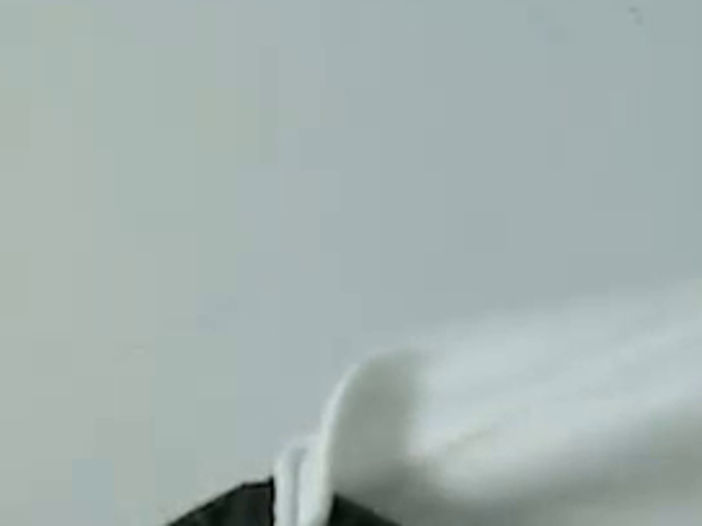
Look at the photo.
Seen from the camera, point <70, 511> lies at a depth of 0.496 m.
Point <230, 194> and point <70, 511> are 0.163 m apart.
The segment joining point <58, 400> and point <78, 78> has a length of 0.135 m.
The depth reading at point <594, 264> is 0.440 m.
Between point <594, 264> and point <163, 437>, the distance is 0.188 m.
